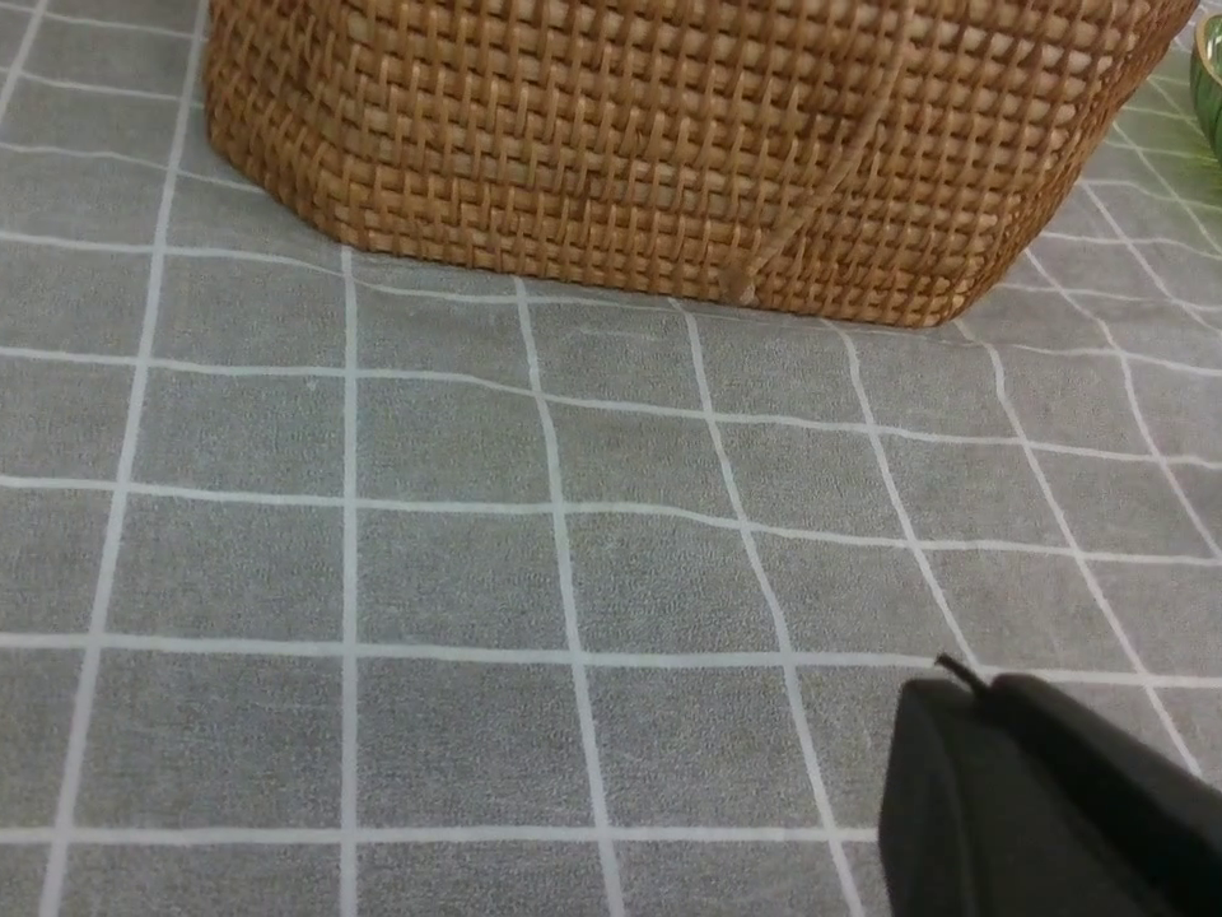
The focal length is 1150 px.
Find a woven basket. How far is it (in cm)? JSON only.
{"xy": [670, 140], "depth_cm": 30.4}
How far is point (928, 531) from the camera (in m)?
0.31
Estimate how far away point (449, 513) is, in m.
0.27
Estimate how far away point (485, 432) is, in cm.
29.1
